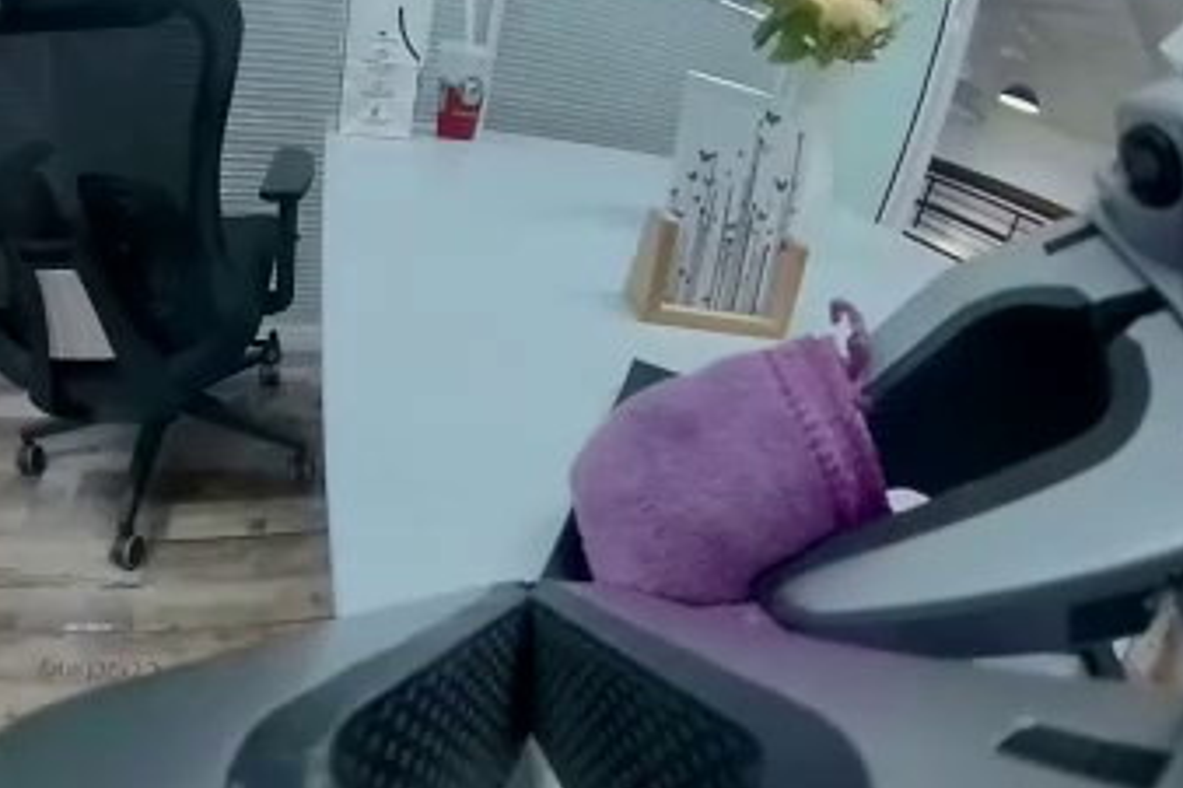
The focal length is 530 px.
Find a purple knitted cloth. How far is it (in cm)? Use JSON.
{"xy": [722, 471], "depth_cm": 9.8}
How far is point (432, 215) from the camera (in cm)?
40.9
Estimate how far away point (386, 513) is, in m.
0.15
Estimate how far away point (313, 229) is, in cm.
133.5
